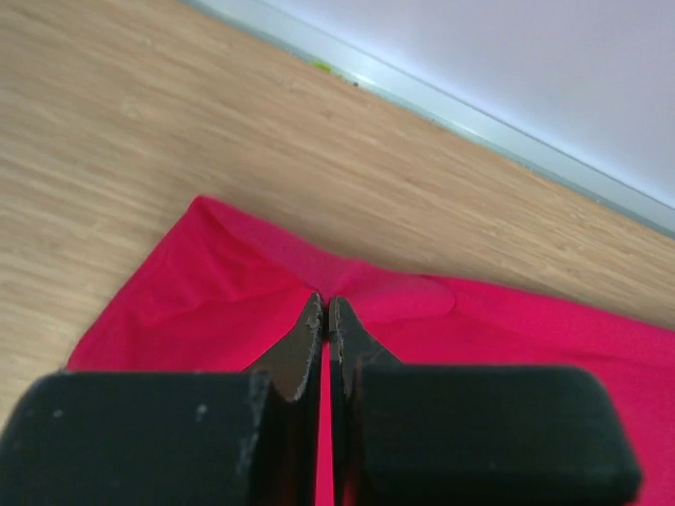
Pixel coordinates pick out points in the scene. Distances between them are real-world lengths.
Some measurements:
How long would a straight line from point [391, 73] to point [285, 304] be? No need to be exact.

20 cm

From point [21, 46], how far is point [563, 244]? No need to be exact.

44 cm

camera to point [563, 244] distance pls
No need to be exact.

36 cm

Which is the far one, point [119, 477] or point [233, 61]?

point [233, 61]

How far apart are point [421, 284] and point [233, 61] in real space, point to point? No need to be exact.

21 cm

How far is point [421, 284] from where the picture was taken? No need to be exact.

31 cm

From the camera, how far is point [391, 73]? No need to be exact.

32 cm

